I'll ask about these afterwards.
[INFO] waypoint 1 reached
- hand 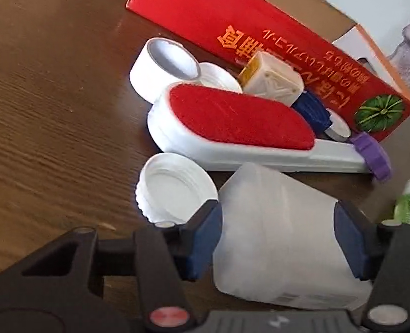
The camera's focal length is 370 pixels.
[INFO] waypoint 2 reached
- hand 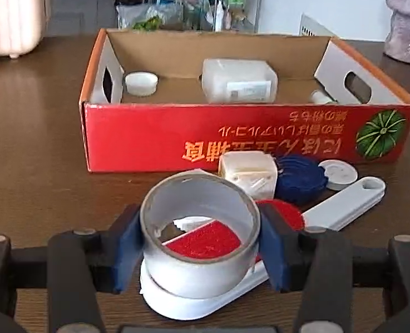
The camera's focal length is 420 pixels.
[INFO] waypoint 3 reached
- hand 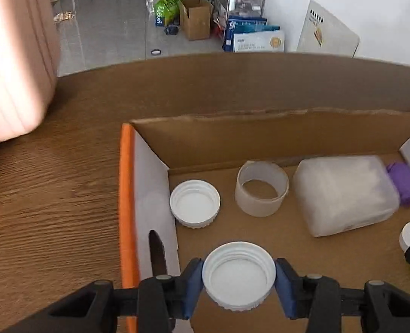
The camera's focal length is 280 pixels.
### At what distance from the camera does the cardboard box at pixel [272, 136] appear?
The camera sees the cardboard box at pixel [272, 136] at a depth of 245 millimetres.

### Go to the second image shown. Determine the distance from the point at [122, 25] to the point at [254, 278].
The distance from the point at [122, 25] to the point at [254, 278] is 2698 millimetres.

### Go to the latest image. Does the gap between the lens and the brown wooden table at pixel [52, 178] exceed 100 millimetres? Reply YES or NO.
YES

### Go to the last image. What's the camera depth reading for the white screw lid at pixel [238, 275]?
Looking through the camera, the white screw lid at pixel [238, 275] is about 124 millimetres away.

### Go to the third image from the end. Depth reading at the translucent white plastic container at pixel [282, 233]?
The depth of the translucent white plastic container at pixel [282, 233] is 147 millimetres.

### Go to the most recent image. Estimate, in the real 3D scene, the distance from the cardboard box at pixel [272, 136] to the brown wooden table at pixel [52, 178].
The straight-line distance between the cardboard box at pixel [272, 136] and the brown wooden table at pixel [52, 178] is 218 millimetres.

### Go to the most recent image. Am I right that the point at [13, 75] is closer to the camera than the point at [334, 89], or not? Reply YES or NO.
YES

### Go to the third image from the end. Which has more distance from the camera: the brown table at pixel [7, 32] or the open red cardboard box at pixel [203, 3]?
Between the open red cardboard box at pixel [203, 3] and the brown table at pixel [7, 32], the one lying at greater depth is the open red cardboard box.

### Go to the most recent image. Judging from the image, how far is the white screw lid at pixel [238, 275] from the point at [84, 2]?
The Euclidean distance from the white screw lid at pixel [238, 275] to the point at [84, 2] measures 3594 millimetres.

